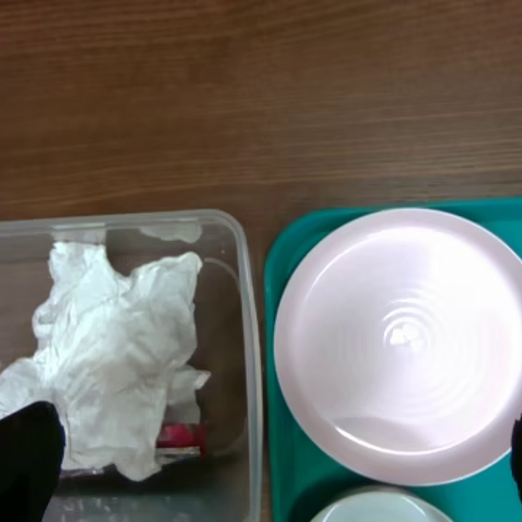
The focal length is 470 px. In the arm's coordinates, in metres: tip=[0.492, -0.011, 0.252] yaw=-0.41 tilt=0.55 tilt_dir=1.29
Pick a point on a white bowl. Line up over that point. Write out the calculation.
White bowl: pixel (415, 326)
Going straight down, the gripper lands at: (314, 340)
Offset right in the image ≈ 0.072 m
Offset up in the image ≈ 0.010 m
Image right, in the arm's axes = (cos(yaw), sin(yaw)) = (cos(-0.41), sin(-0.41)) = (0.917, -0.399)
Image up, in the arm's axes = (-sin(yaw), cos(yaw)) = (0.399, 0.917)
Move = offset right × image right + offset up × image up = 0.072 × (0.917, -0.399) + 0.010 × (0.399, 0.917) = (0.070, -0.020) m
New position = tip + move = (0.492, -0.011) + (0.070, -0.020) = (0.562, -0.031) m
Distance to move = √(0.070² + (-0.020)²) = 0.073 m
Lined up before moving (within 0.02 m)? 0.073 ≥ 0.02, so no
